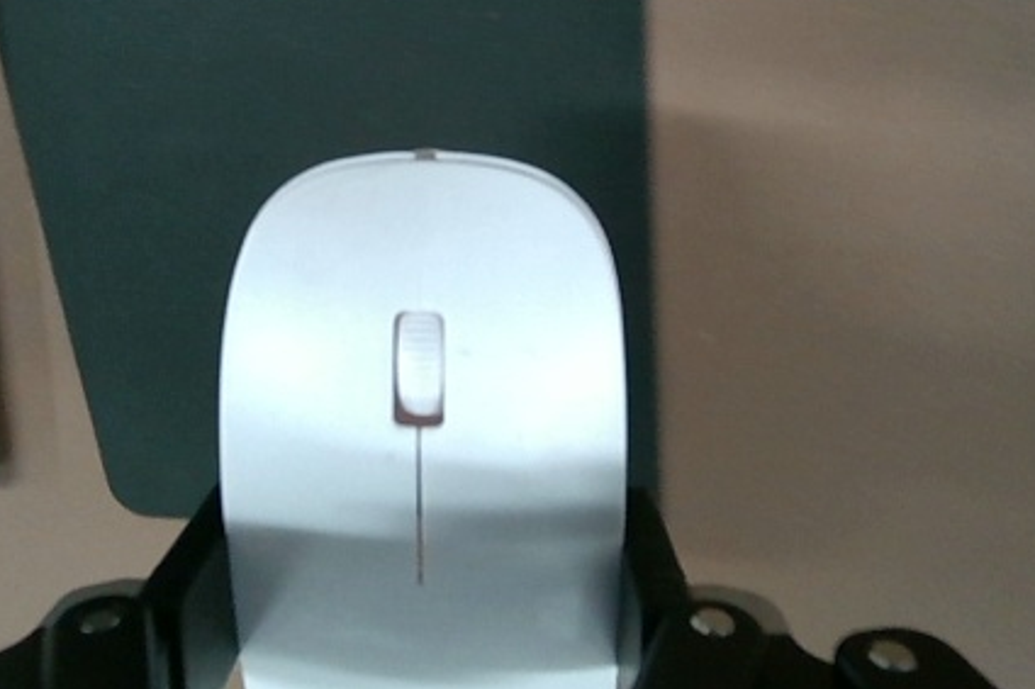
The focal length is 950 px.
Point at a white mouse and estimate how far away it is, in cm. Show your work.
Location: (424, 398)
Opposite edges: (222, 466), (624, 466)
Apparent span = 624 - 222 = 402 px
Actual span ≈ 5.5 cm
Depth = focal length × actual span / apparent span = 950 × 5.5 / 402 = 13.0 cm
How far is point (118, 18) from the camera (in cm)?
23.0
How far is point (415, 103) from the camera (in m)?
0.221
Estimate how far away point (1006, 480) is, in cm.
22.4
